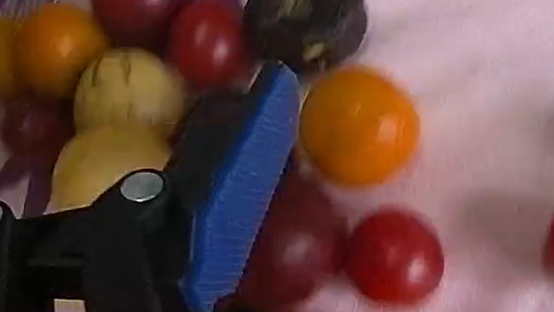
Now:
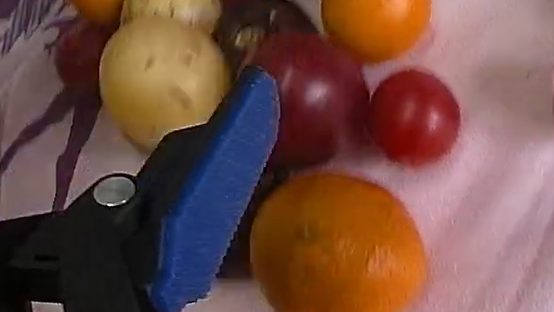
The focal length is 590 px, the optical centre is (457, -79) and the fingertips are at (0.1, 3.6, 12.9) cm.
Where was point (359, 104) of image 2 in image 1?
[336, 244]
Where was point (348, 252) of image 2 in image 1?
out of view
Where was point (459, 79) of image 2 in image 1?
[444, 216]
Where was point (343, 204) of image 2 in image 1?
out of view
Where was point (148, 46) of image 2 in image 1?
[102, 147]
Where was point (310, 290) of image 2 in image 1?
out of view
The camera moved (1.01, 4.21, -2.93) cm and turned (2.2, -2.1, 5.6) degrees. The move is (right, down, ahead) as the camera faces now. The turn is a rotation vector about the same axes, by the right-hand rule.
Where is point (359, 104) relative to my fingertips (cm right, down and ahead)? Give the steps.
Same point in image 1: (336, 244)
Lens distortion: too large to triangulate
Depth ≈ 15.9 cm
Right of the camera ≈ -2.8 cm
Down from the camera ≈ 5.1 cm
From the fingertips = (right, down, depth) − fingertips = (-2.8, 5.1, 15.9) − (0.1, 3.6, 12.9) = (-2.9, 1.5, 3.0) cm
Between the fingers? no
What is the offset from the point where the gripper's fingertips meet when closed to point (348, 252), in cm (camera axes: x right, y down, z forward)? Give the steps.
Same point in image 1: out of view, so can't triangulate
Depth ≈ 12.2 cm
Right of the camera ≈ -2.6 cm
Down from the camera ≈ 7.8 cm
From the fingertips = (right, down, depth) − fingertips = (-2.6, 7.8, 12.2) − (0.1, 3.6, 12.9) = (-2.7, 4.2, -0.7) cm
Between the fingers? no
